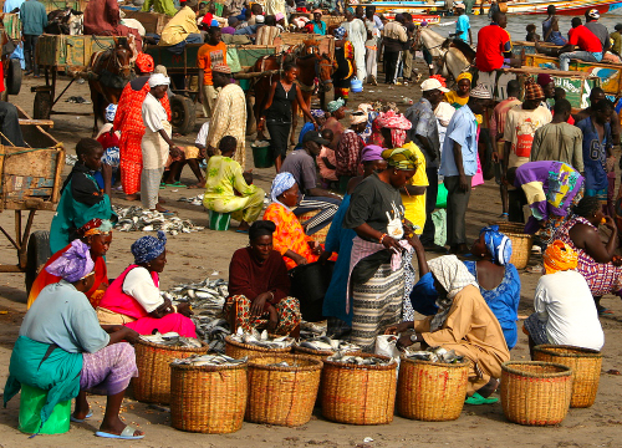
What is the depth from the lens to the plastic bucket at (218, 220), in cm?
2284.4
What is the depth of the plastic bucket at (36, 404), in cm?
993.7
